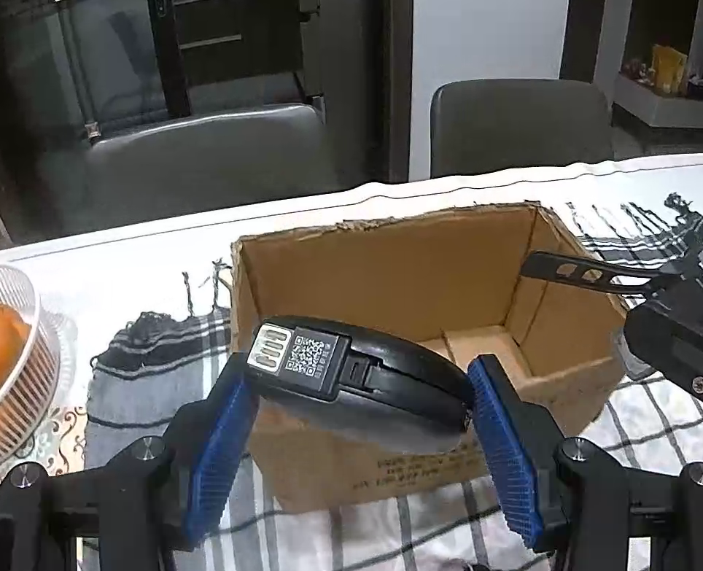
Query: How far apart are the point at [311, 513] and the point at [290, 91] in real space, point to point?
(a) 2.924 m
(b) 2.007 m
Result: a
Query: Can you tell if the point at [513, 553] is more than 0.2 m away from the camera?
(a) No
(b) Yes
Result: b
Query: Estimate the camera's range to the point at [536, 130].
(a) 0.664 m
(b) 0.934 m
Result: a
Query: Looking at this photo, what's the depth of the point at [674, 459]?
(a) 0.543 m
(b) 0.297 m
Result: b
Query: So how far is the point at [502, 468] from the point at [399, 251]?
(a) 1.110 m
(b) 0.244 m
(c) 0.521 m
Result: b
Query: Estimate the distance between the camera and the point at [502, 468].
(a) 0.088 m
(b) 0.149 m
(c) 0.052 m
(d) 0.253 m
Result: a
Query: What is the true 3D distance from the point at [513, 553] to the point at [674, 459]?
(a) 0.172 m
(b) 0.298 m
Result: a
Query: Is the point at [399, 251] nearer than 0.6 m to the camera or not?
(a) No
(b) Yes
Result: b
